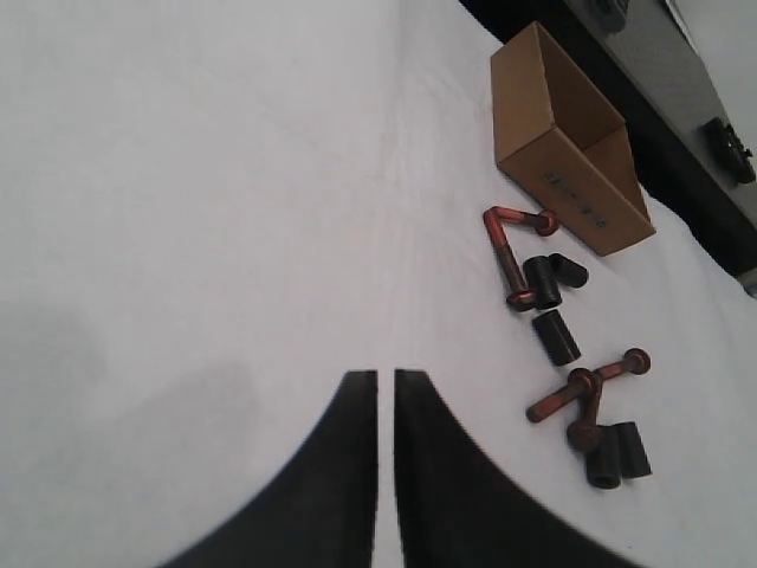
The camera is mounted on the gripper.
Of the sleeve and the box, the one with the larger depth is the box.
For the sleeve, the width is 1.9 cm.
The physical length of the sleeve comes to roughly 3.5 cm.
